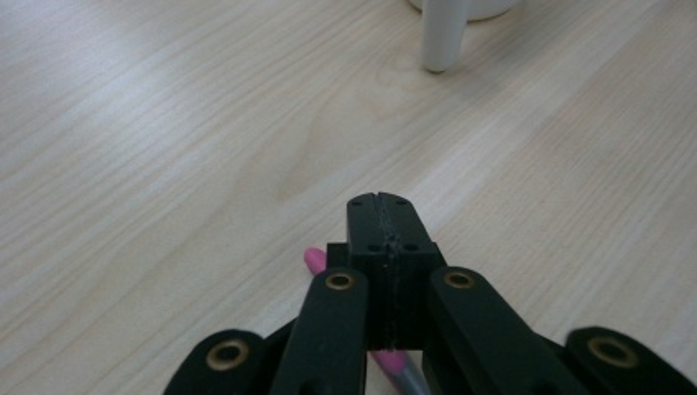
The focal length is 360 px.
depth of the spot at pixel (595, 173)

14 cm

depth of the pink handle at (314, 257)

13 cm

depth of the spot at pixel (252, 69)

18 cm

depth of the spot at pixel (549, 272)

12 cm

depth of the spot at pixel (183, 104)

18 cm

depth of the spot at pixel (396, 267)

8 cm

